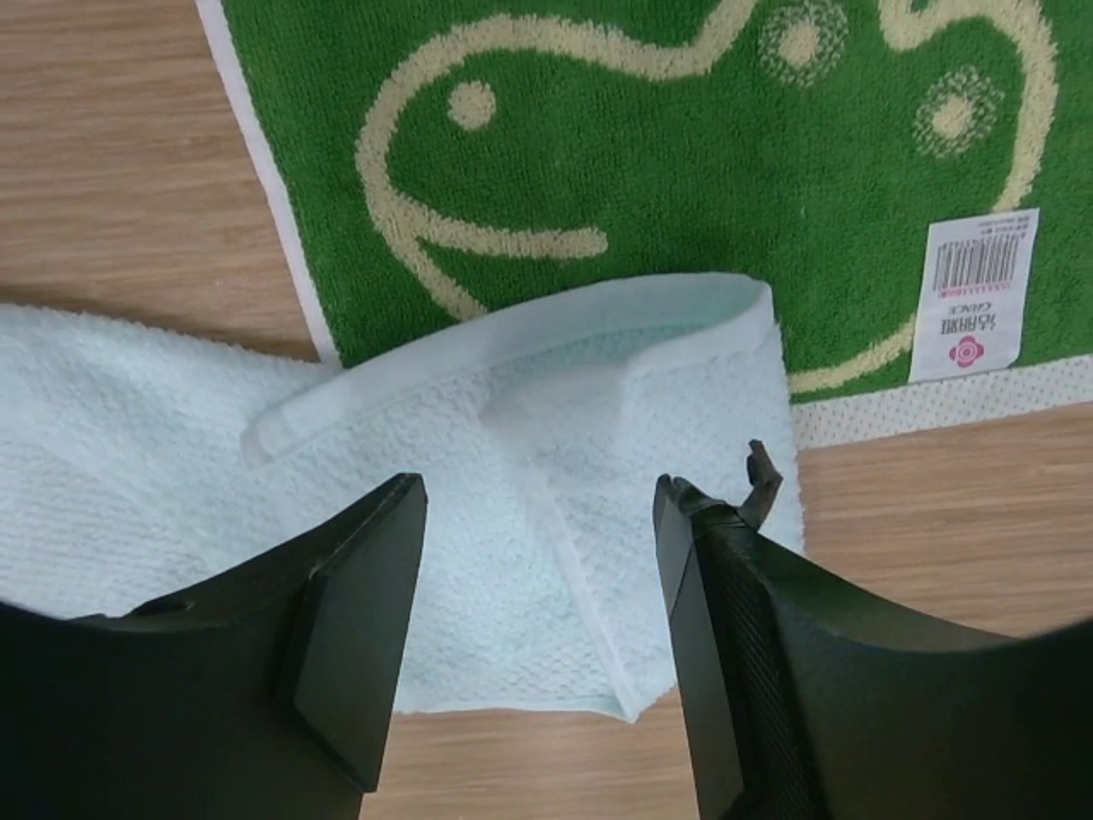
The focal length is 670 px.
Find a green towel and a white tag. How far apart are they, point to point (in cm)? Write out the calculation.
Green towel: pixel (468, 158), depth ~ 16.9 cm
White tag: pixel (969, 323), depth ~ 19.0 cm
Gap in the image plane ~ 14.6 cm
Depth gap = 19.0 - 16.9 = 2.1 cm
Total distance = sqrt(gap in the image plane**2 + depth gap**2) = sqrt(14.6**2 + 2.1**2) = 14.8 cm
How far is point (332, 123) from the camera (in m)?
0.164
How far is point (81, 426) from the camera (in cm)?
20.1
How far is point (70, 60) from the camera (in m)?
0.159
